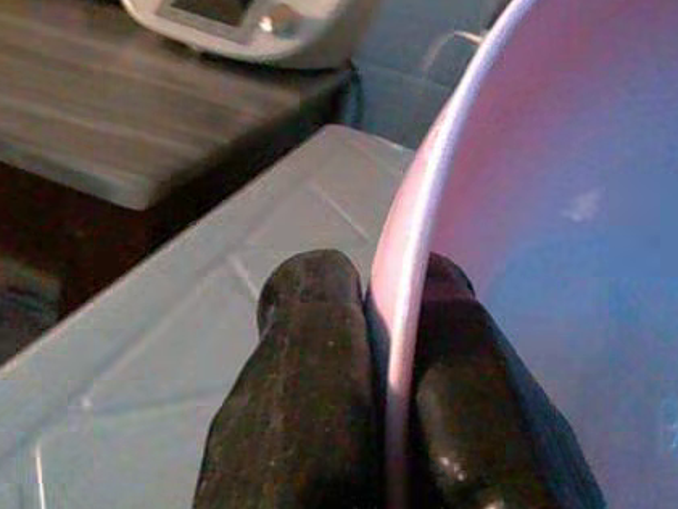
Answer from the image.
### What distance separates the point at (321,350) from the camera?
Around 6.7cm.

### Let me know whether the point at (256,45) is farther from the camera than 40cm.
Yes.

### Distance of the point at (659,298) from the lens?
Around 13.9cm.

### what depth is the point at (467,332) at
Around 7.0cm.

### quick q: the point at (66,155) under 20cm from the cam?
No.

